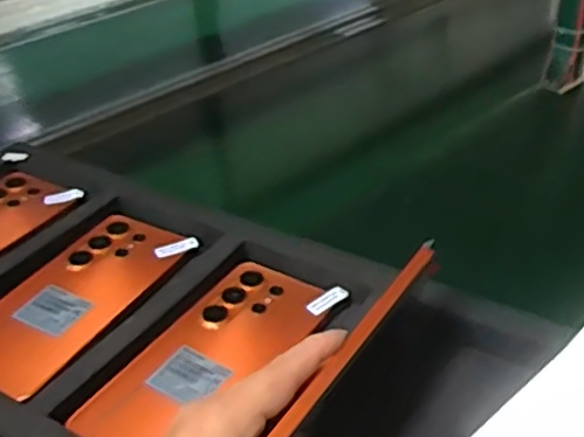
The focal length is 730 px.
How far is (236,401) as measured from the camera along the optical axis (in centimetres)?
30.0

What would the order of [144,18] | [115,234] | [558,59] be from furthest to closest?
[144,18] → [558,59] → [115,234]

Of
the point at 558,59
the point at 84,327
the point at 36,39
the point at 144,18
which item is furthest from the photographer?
the point at 144,18

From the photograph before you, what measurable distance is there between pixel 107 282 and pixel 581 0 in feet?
3.081

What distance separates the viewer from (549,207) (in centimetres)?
122.6

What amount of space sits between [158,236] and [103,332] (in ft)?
0.330

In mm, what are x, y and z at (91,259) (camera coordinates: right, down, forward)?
(-138, 28, 502)

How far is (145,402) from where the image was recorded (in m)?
0.408

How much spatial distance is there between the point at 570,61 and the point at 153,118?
0.680 m

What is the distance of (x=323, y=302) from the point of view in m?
0.465

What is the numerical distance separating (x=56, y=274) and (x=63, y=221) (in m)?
0.052

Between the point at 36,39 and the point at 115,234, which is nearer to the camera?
the point at 115,234

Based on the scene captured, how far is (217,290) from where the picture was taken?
1.560 ft

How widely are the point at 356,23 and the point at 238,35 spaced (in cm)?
29.8

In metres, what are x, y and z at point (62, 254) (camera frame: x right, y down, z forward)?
(-0.159, 0.025, 0.504)

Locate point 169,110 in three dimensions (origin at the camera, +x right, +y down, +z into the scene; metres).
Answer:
(-0.199, -0.175, 1.175)

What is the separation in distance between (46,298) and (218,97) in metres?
0.856

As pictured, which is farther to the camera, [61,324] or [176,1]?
[176,1]

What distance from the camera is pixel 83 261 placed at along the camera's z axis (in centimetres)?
50.0

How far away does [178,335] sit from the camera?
0.448m

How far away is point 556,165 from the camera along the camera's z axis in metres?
1.219

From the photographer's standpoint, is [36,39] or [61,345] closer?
[61,345]

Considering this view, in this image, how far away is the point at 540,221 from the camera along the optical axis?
1233 mm
